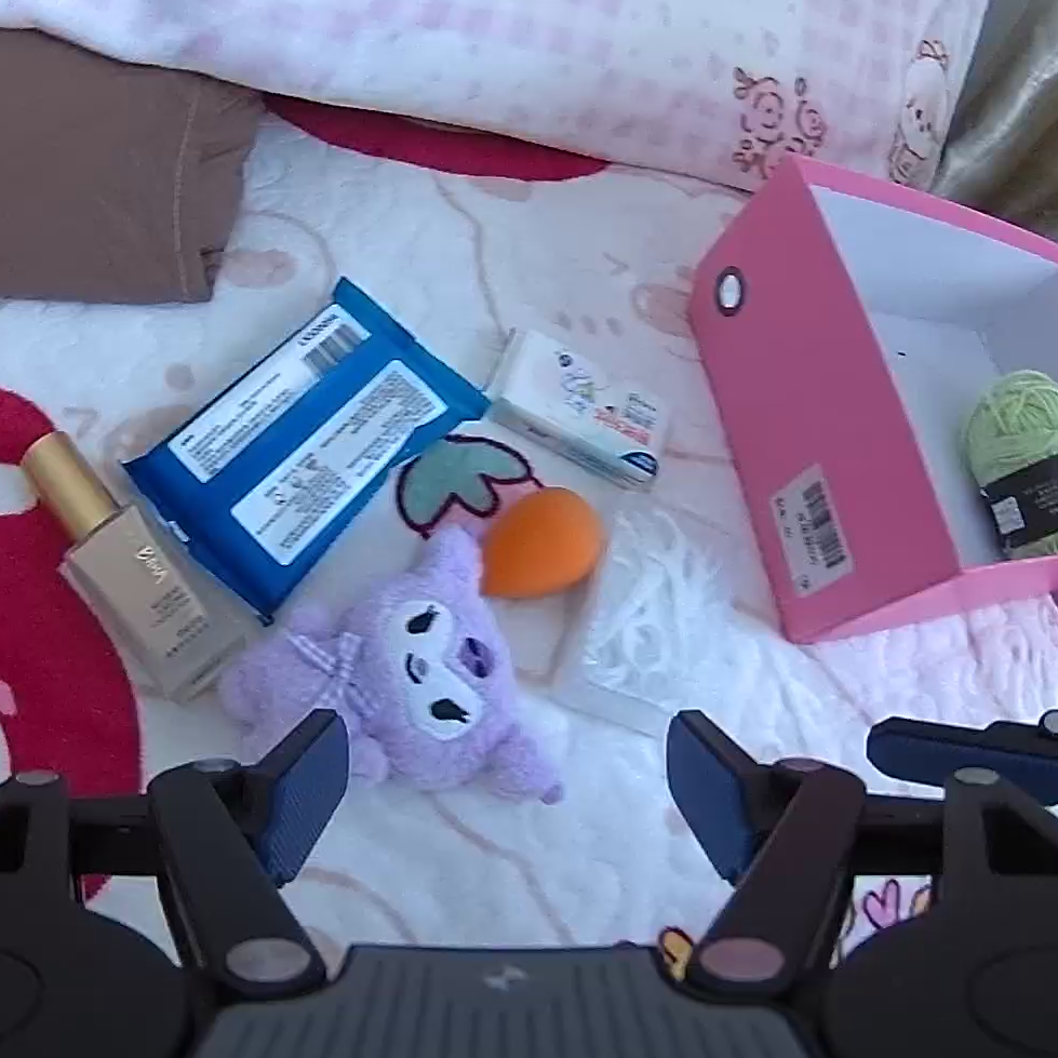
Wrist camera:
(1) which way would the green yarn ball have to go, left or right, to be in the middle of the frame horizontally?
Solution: left
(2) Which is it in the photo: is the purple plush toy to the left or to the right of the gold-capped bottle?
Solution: right
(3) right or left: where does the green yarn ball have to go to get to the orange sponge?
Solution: left
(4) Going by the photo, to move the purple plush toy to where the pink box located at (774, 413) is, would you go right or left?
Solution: right
